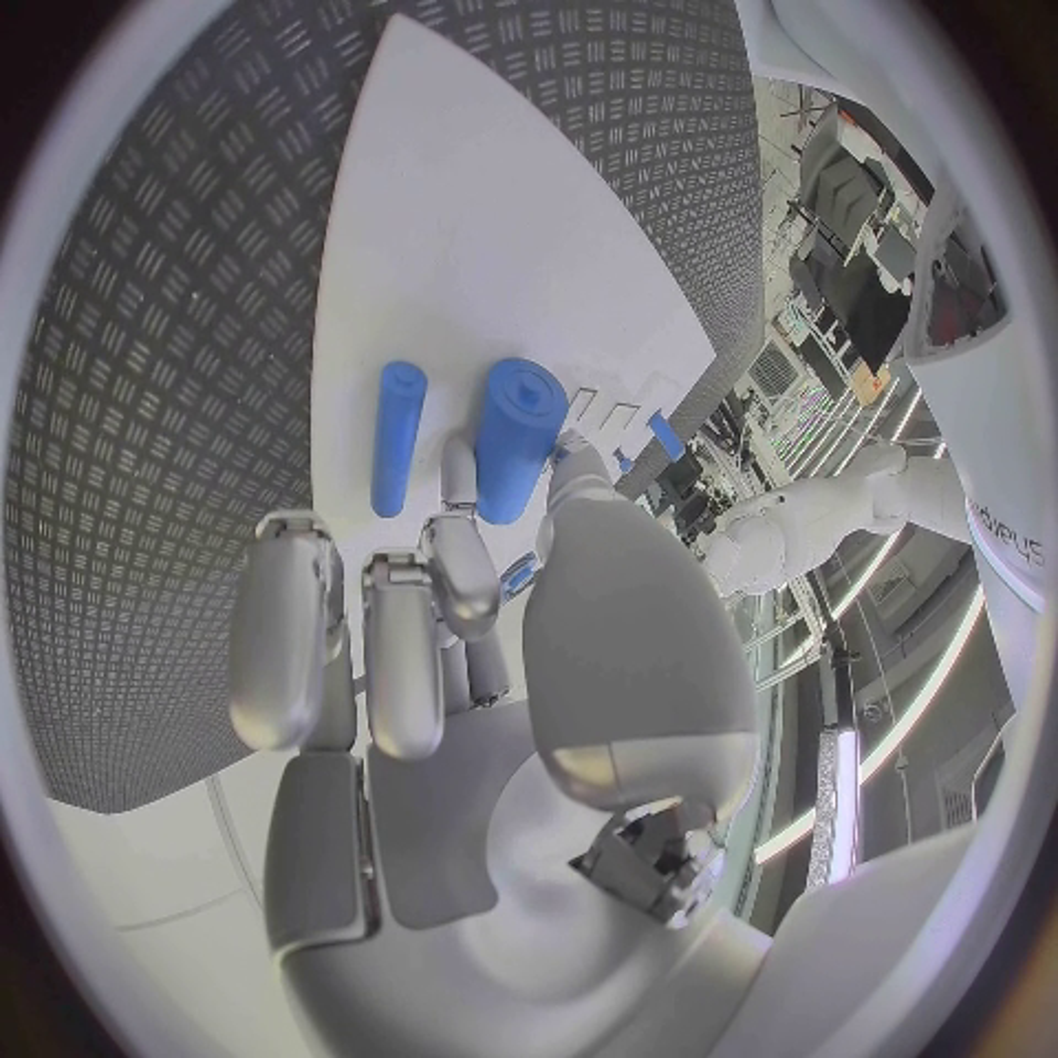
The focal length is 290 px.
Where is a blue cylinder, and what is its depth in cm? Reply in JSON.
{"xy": [402, 386], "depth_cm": 7.6}
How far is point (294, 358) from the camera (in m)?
0.062
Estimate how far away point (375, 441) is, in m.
0.087
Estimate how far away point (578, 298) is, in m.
0.108
